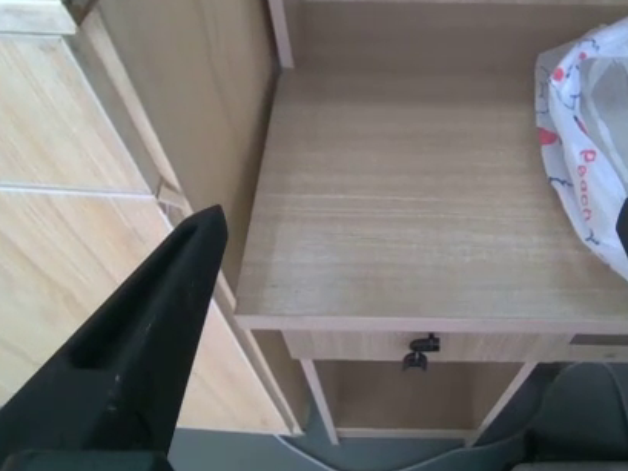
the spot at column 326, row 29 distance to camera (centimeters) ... 65.3
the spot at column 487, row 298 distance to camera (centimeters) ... 42.3
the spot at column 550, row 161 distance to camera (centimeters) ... 46.7
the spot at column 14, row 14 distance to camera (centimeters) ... 26.3
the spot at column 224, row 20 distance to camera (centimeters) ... 45.4
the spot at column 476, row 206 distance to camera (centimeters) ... 47.9
